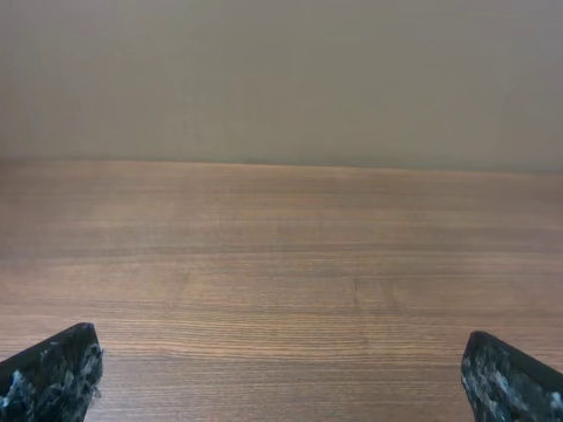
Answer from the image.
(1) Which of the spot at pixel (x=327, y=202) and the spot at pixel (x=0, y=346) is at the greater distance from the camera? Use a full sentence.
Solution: Between the spot at pixel (x=327, y=202) and the spot at pixel (x=0, y=346), the greater distance from the camera belongs to the spot at pixel (x=327, y=202).
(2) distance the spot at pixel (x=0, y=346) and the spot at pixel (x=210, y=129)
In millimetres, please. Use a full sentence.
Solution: The vector from the spot at pixel (x=0, y=346) to the spot at pixel (x=210, y=129) has a length of 409 mm.
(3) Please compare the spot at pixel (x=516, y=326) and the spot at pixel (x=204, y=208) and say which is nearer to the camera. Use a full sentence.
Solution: Comparing the spot at pixel (x=516, y=326) and the spot at pixel (x=204, y=208), the smaller distance from the camera belongs to the spot at pixel (x=516, y=326).
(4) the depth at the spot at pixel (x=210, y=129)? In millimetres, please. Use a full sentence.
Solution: As far as I can tell, the spot at pixel (x=210, y=129) is 615 mm from the camera.
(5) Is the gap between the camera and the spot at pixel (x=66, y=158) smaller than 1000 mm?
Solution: Yep.
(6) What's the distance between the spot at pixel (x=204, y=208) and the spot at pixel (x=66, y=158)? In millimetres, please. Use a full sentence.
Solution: The 3D distance between the spot at pixel (x=204, y=208) and the spot at pixel (x=66, y=158) comes to 299 mm.
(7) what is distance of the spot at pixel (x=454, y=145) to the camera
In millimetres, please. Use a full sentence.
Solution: The z-distance from the camera to the spot at pixel (x=454, y=145) is 623 mm.
